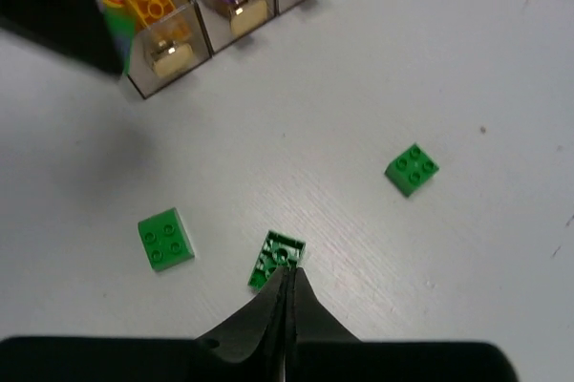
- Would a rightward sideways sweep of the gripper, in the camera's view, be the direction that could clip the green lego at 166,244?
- no
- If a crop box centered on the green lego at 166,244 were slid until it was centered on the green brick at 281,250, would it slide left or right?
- right
